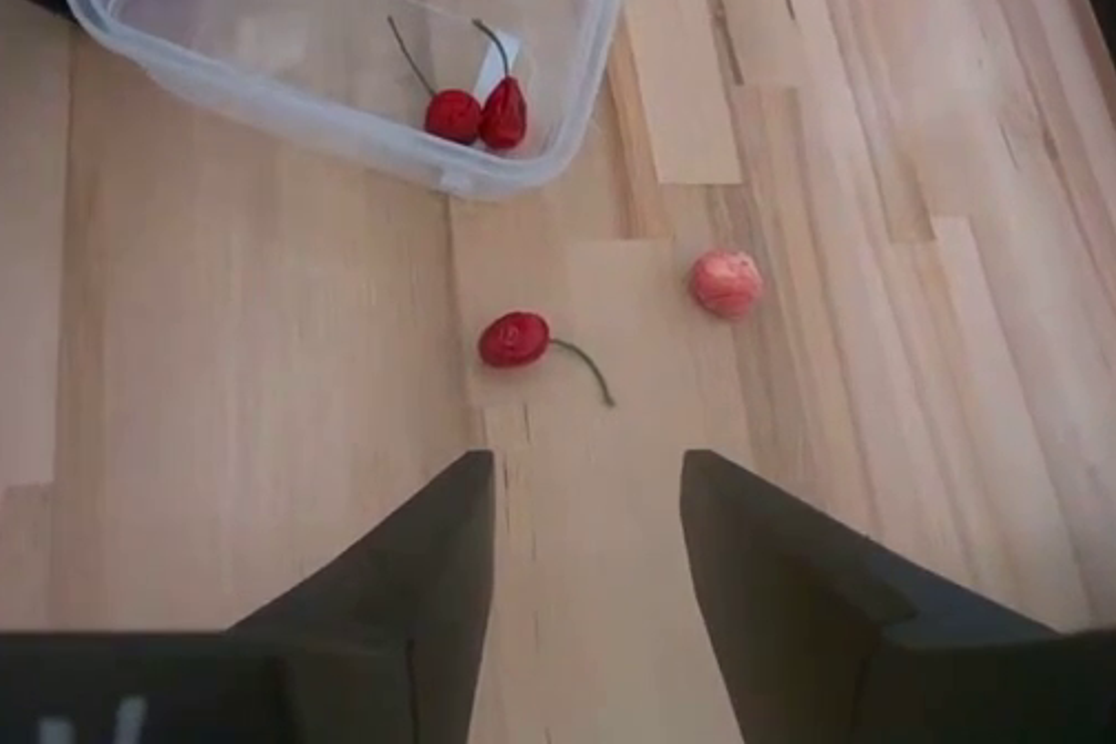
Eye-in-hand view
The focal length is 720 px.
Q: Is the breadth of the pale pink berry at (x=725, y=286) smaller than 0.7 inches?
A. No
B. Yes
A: A.
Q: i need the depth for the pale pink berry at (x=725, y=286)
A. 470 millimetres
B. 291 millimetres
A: B.
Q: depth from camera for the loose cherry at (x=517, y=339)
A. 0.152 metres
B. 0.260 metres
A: B.
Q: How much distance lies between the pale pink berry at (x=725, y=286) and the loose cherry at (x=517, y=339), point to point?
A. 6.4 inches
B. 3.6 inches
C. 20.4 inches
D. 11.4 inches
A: B.
